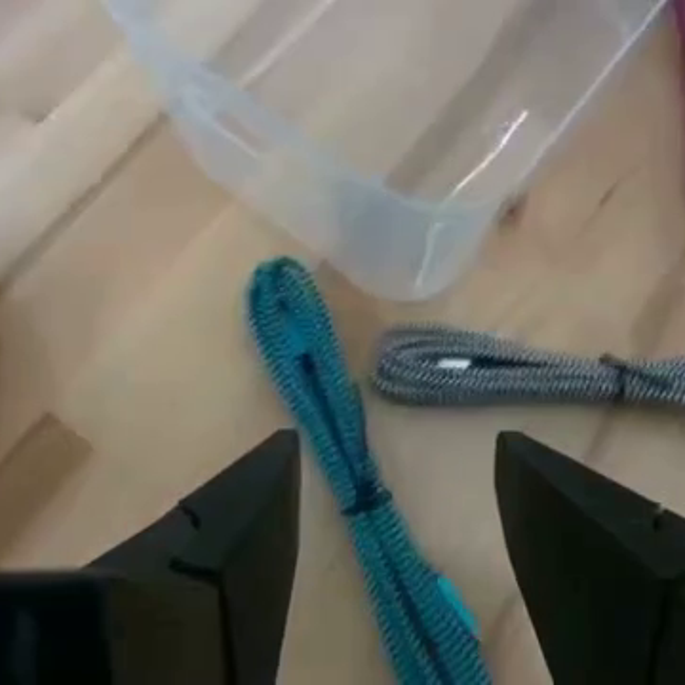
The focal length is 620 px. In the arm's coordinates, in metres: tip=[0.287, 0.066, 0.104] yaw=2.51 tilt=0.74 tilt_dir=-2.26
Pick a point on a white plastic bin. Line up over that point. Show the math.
White plastic bin: pixel (371, 113)
Spot straight below the gripper: (365, 520)
Offset right in the picture ≈ 0.004 m
Offset up in the picture ≈ 0.162 m
Picture right, in the arm's axes = (cos(yaw), sin(yaw)) = (cos(2.51), sin(2.51)) = (-0.807, 0.590)
Picture up, in the arm's axes = (-sin(yaw), cos(yaw)) = (-0.590, -0.807)
Move = offset right · picture right + offset up · picture up = 0.004 · (-0.807, 0.590) + 0.162 · (-0.590, -0.807) = (-0.099, -0.128) m
New position = tip + move = (0.287, 0.066) + (-0.099, -0.128) = (0.188, -0.062) m
Distance to move = √((-0.099)² + (-0.128)²) = 0.162 m
Lined up before moving (within 0.02 m)? 0.162 ≥ 0.02, so no
